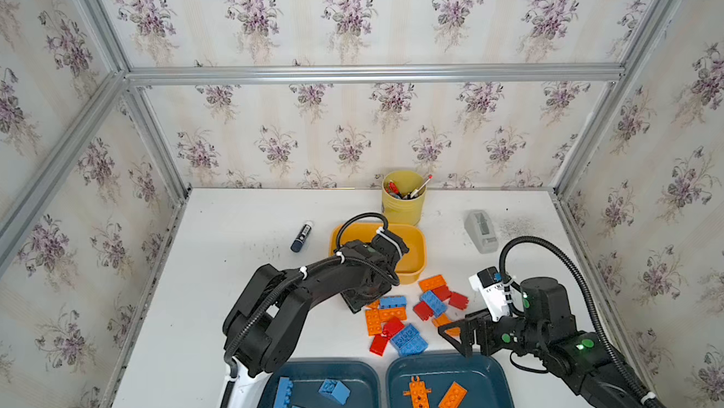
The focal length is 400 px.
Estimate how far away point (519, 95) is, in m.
1.067
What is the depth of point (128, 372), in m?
0.874
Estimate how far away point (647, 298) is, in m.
0.943
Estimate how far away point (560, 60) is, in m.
0.996
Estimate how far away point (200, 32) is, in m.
0.917
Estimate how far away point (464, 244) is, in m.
1.118
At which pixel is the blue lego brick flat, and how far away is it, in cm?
(281, 404), 79.8 cm
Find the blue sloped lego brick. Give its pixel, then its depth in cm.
(337, 390), 81.4 cm
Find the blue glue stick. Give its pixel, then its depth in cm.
(302, 235), 109.5 cm
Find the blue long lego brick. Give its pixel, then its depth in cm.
(439, 307), 96.2 cm
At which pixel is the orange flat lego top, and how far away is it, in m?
(435, 282), 1.019 m
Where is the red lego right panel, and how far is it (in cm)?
(442, 292), 98.7 cm
